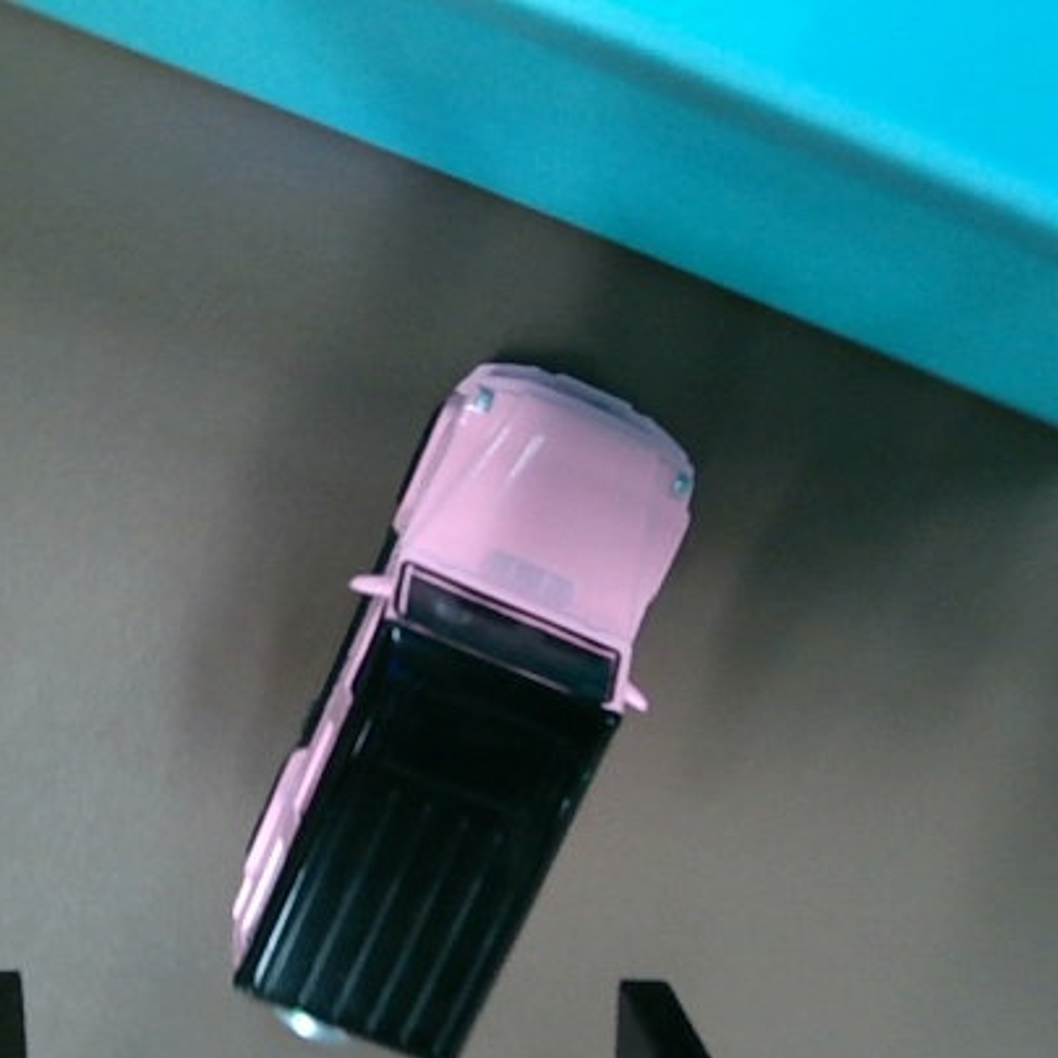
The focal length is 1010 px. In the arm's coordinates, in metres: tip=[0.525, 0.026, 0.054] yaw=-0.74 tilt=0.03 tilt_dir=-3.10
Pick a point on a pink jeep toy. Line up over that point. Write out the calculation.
Pink jeep toy: pixel (479, 690)
Spot straight below the gripper: (333, 973)
Gap right in the image ≈ 0.025 m
Gap up in the image ≈ 0.050 m
Image right, in the arm's axes = (cos(yaw), sin(yaw)) = (cos(-0.74), sin(-0.74)) = (0.738, -0.674)
Image up, in the arm's axes = (-sin(yaw), cos(yaw)) = (0.674, 0.738)
Move = gap right × image right + gap up × image up = 0.025 × (0.738, -0.674) + 0.050 × (0.674, 0.738) = (0.052, 0.020) m
New position = tip + move = (0.525, 0.026) + (0.052, 0.020) = (0.577, 0.046) m
Length of the move = √(0.052² + 0.020²) = 0.056 m
Already lined up (within 0.02 m)? 0.056 ≥ 0.02, so no
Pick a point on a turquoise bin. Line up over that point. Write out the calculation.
Turquoise bin: pixel (978, 189)
Spot straight below the gripper: (333, 973)
Gap right in the image ≈ 0.074 m
Gap up in the image ≈ 0.113 m
Image right, in the arm's axes = (cos(yaw), sin(yaw)) = (cos(-0.74), sin(-0.74)) = (0.738, -0.674)
Image up, in the arm's axes = (-sin(yaw), cos(yaw)) = (0.674, 0.738)
Move = gap right × image right + gap up × image up = 0.074 × (0.738, -0.674) + 0.113 × (0.674, 0.738) = (0.131, 0.034) m
New position = tip + move = (0.525, 0.026) + (0.131, 0.034) = (0.656, 0.060) m
Length of the move = √(0.131² + 0.034²) = 0.135 m
Already lined up (within 0.02 m)? 0.135 ≥ 0.02, so no
